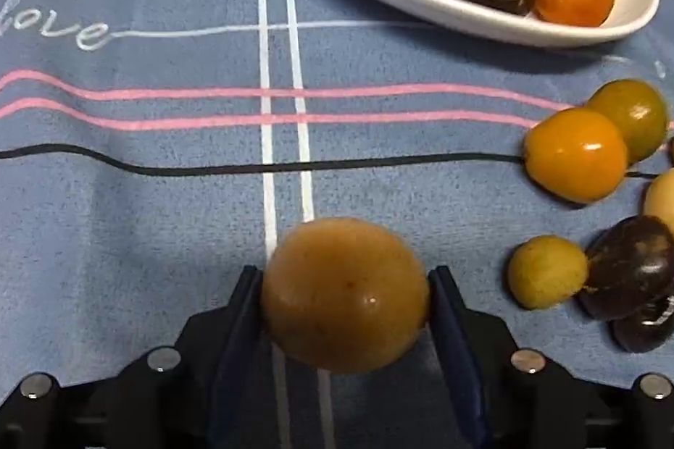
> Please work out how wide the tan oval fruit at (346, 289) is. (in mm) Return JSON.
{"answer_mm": 43}
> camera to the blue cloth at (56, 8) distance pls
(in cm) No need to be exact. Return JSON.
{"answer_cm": 18}
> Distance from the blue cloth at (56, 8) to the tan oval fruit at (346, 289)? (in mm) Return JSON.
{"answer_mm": 196}
